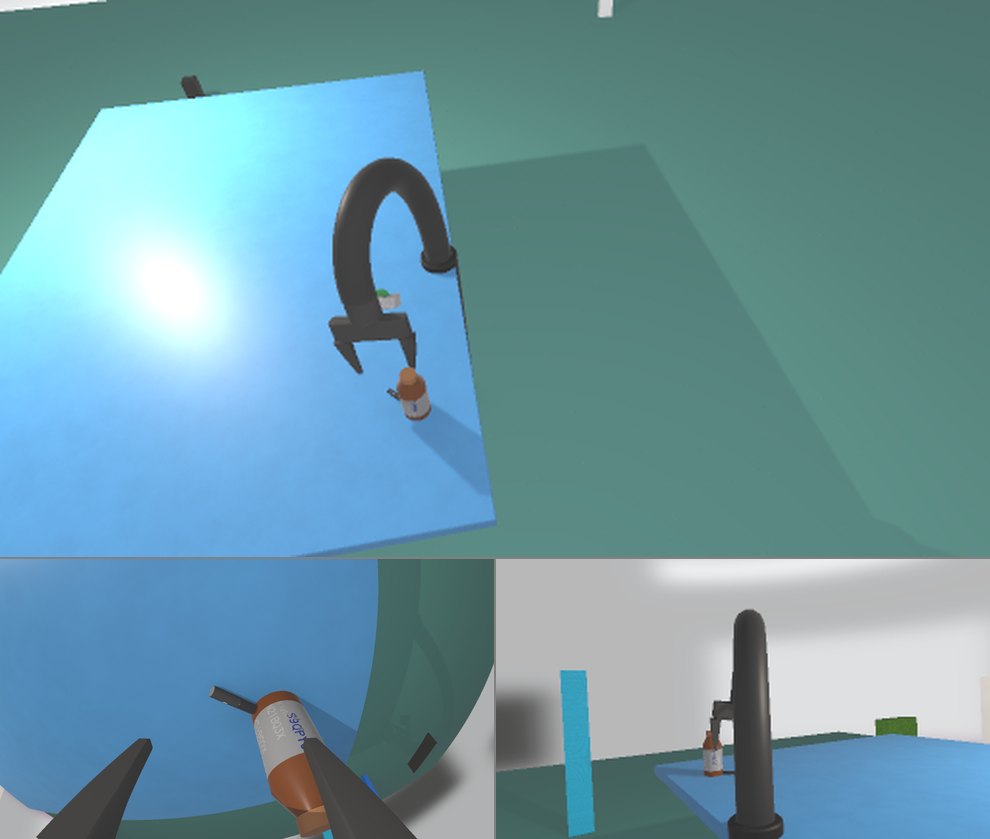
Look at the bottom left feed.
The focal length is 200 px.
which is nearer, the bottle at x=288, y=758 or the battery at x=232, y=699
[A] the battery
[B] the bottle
[B]
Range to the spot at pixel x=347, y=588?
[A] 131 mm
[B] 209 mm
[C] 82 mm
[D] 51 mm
[A]
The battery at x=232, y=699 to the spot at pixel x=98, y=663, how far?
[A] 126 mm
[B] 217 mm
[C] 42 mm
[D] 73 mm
[A]
